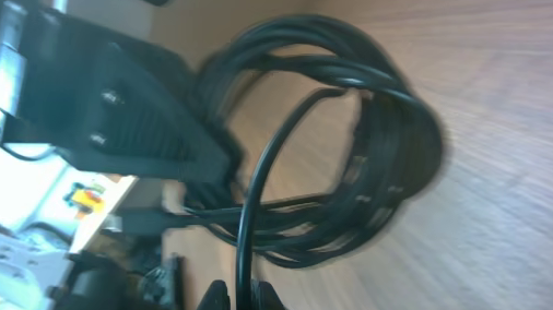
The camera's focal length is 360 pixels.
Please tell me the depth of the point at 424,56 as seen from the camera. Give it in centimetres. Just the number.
40.5
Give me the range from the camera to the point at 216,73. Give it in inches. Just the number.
6.2
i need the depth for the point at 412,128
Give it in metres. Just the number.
0.123
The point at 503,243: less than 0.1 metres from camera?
no
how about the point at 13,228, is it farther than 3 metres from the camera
no
